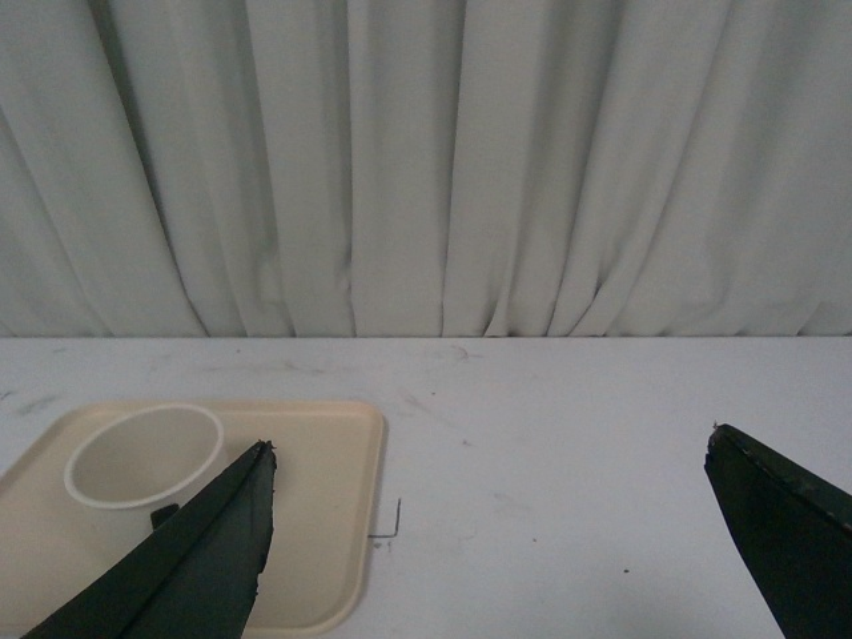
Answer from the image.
Side of the gripper the plate @ (320, 521) is on (as seen in the image): left
compared to the plate @ (320, 521), the mug @ (143, 454) is more to the left in this shot.
